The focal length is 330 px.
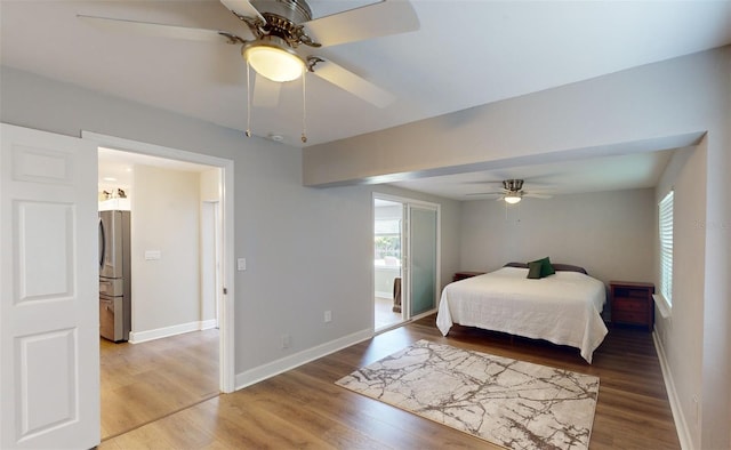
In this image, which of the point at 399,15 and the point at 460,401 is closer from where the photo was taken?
the point at 399,15

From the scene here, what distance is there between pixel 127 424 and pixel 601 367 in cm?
442

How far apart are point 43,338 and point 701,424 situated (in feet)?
12.1

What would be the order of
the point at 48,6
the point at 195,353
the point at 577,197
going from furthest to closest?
1. the point at 577,197
2. the point at 195,353
3. the point at 48,6

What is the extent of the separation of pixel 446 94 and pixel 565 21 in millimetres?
822

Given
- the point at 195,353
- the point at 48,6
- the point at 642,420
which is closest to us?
the point at 48,6

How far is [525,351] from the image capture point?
4027mm

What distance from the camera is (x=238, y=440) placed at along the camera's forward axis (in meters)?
2.27

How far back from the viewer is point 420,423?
2.48 m

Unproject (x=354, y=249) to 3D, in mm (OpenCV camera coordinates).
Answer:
(-142, 322, 4324)

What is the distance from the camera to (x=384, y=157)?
295cm

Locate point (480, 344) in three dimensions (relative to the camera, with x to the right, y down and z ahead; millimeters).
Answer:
(1495, 1555, 4297)

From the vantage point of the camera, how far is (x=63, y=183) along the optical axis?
203cm

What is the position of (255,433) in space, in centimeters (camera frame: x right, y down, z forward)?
(-79, 148, 235)

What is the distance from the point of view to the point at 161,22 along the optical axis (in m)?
1.50

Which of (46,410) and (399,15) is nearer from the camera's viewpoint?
(399,15)

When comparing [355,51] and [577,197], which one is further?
[577,197]

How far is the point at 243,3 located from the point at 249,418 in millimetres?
2687

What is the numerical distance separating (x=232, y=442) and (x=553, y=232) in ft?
19.9

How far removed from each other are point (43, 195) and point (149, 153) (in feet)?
2.32

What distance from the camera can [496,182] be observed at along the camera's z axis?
4.92 m

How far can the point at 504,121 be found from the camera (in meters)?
2.33

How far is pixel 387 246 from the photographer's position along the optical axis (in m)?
7.84
